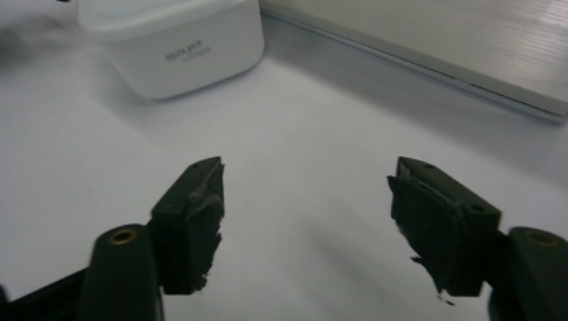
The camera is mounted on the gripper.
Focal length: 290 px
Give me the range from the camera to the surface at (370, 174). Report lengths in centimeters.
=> 16.7 cm
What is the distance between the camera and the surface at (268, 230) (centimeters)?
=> 15.5 cm
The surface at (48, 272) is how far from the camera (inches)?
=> 6.1 in
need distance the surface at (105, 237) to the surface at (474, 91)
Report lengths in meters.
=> 0.214 m
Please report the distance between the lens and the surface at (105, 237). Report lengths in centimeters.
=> 6.5 cm
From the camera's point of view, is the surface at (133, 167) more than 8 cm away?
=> yes
